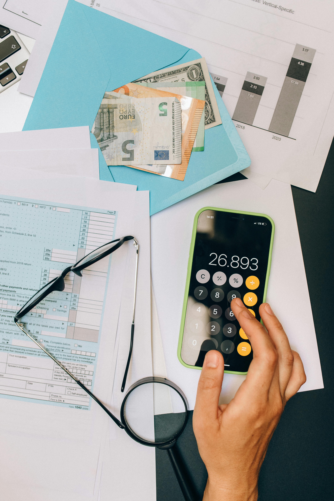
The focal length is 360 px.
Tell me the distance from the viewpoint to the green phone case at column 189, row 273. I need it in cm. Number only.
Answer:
33.2
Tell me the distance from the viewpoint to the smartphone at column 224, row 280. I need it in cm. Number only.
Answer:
33.2
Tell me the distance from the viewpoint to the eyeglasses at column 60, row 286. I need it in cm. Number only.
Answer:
31.3
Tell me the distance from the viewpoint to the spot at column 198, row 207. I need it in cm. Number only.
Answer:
33.8
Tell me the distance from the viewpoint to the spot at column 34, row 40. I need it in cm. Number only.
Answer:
32.9
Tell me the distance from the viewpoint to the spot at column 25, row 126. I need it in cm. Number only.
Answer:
32.8
